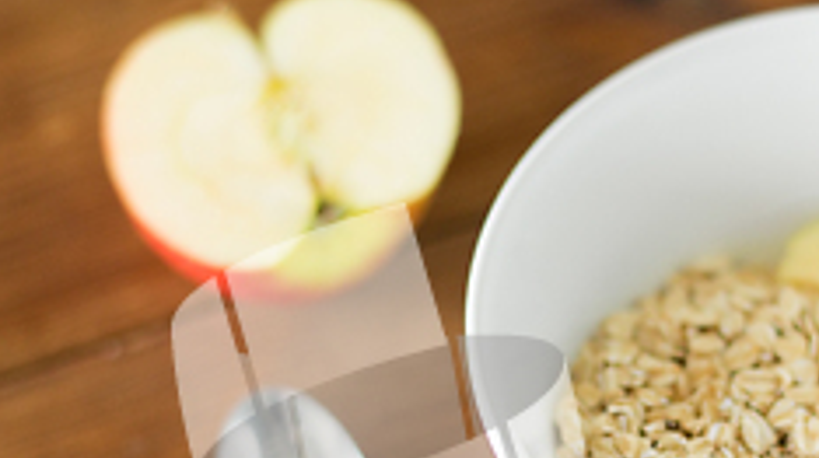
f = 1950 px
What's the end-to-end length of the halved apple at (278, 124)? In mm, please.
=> It measures roughly 83mm.
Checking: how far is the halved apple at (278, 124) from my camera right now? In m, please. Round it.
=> I'd say 0.45m.
